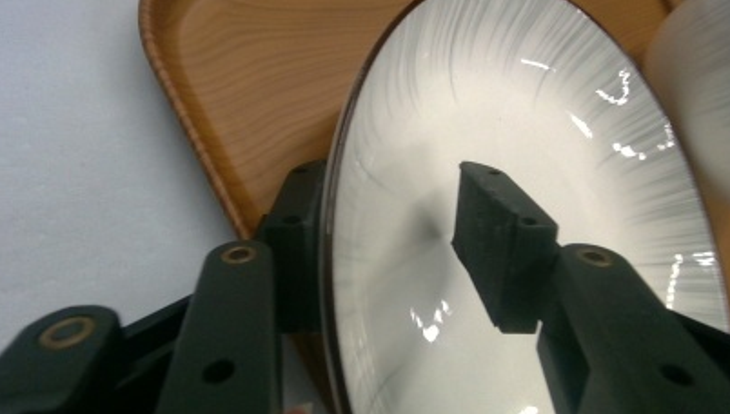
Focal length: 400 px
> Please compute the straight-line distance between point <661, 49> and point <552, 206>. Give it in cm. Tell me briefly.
Measured point to point, point <661, 49> and point <552, 206> are 8.8cm apart.
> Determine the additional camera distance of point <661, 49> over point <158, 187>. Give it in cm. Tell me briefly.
The extra depth of point <661, 49> over point <158, 187> is 6.9cm.
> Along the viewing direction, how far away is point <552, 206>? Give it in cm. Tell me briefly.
Point <552, 206> has a depth from the camera of 16.1cm.
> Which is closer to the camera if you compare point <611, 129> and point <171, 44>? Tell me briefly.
Between point <611, 129> and point <171, 44>, the lens is nearest to point <171, 44>.
